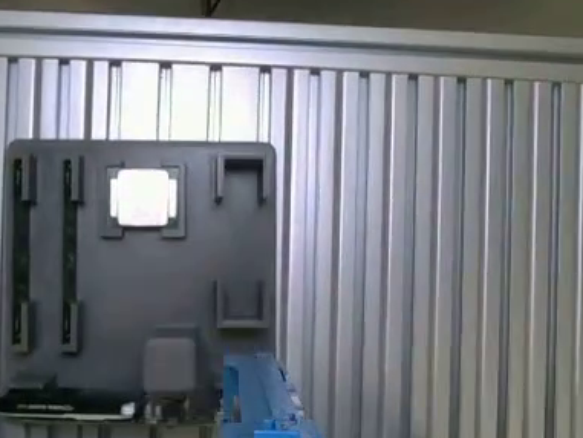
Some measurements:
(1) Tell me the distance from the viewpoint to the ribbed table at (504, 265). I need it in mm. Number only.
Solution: 507
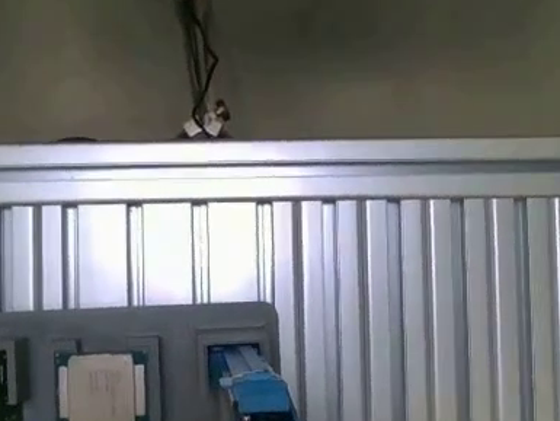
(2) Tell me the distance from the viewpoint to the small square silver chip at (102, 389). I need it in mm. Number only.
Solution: 304
